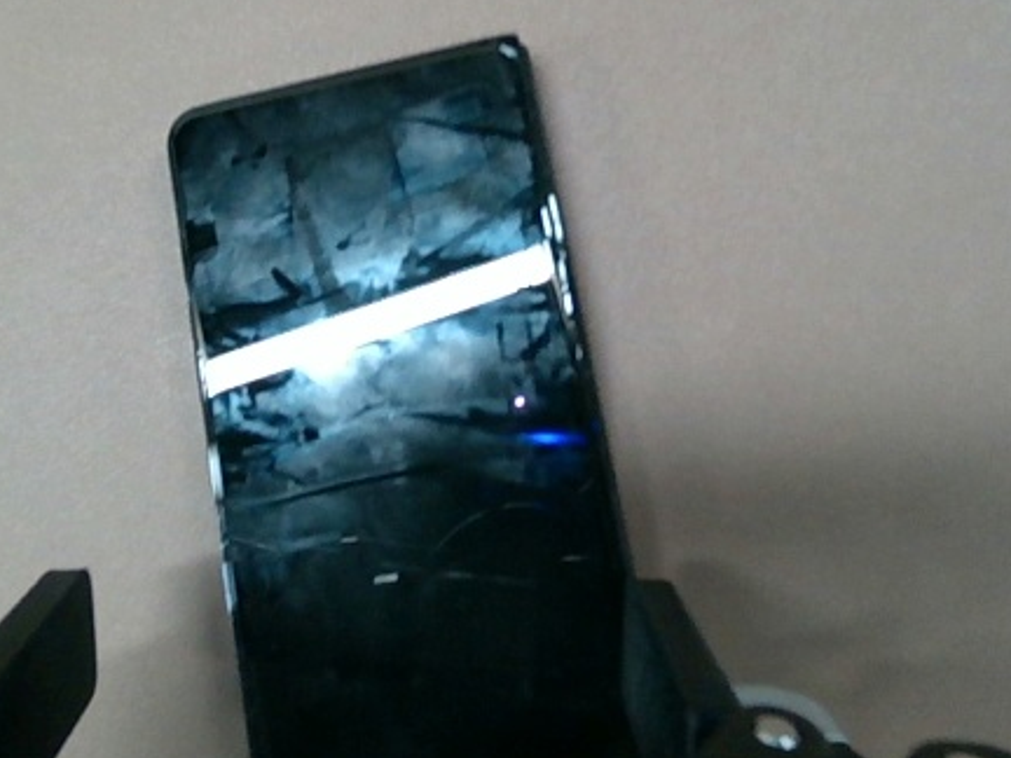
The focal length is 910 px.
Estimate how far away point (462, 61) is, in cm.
17.2
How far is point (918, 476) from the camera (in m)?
0.159
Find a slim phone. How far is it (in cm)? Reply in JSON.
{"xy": [429, 560], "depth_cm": 16.1}
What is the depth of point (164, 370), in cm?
18.1
